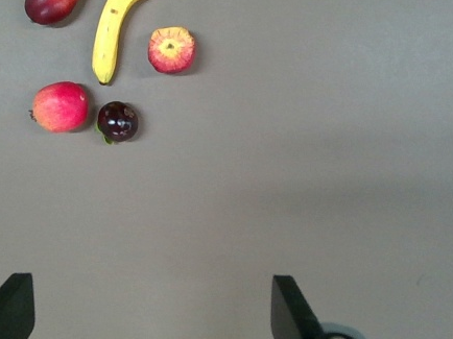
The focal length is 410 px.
side offset from the jaws to the dark plum-like fruit at (117,122) = Left 3.0 inches.
the dark plum-like fruit at (117,122) approach depth from fingertips = 16.8 inches.
